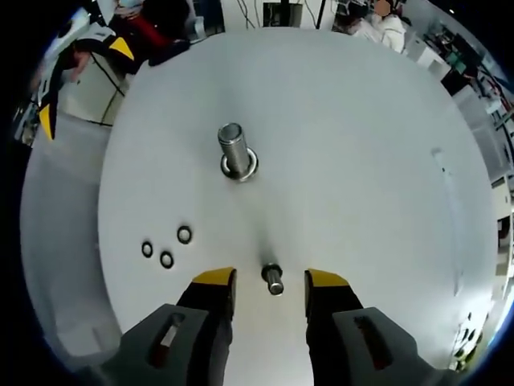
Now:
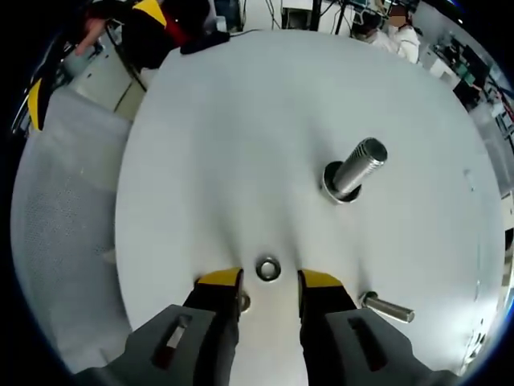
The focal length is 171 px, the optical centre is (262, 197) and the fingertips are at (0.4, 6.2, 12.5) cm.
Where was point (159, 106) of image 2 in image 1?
[136, 113]
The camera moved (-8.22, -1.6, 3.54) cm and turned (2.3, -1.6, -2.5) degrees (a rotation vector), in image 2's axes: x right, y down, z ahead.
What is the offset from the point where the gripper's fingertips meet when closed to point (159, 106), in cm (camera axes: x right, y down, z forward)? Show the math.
Match in image 1: (136, 113)
Lens distortion: too large to triangulate
Depth ~ 18.4 cm
Right of the camera ~ -14.6 cm
Down from the camera ~ -12.8 cm
Offset = (right, down, depth) - fingertips = (-14.6, -12.8, 18.4) - (0.4, 6.2, 12.5) = (-15.0, -19.0, 5.9) cm
Is that point where the fingertips would close? no
